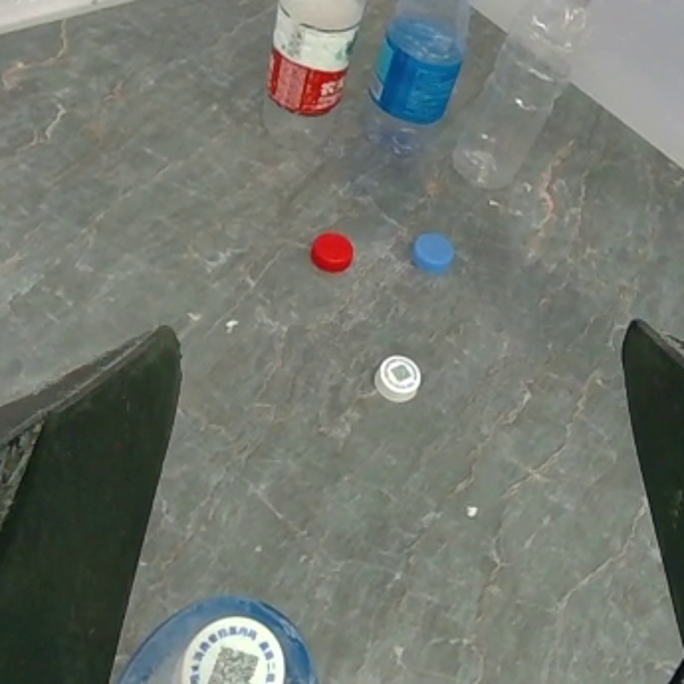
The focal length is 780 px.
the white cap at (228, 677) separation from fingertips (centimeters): 13
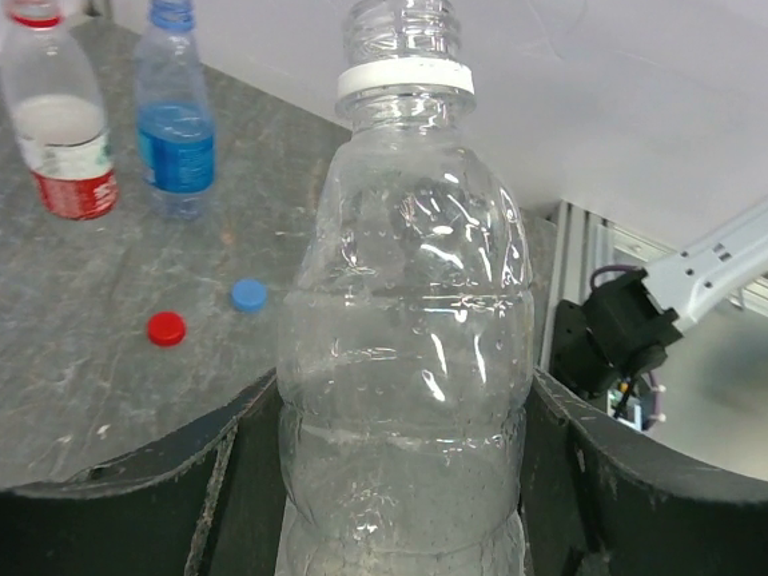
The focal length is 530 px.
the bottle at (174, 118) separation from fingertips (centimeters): 41
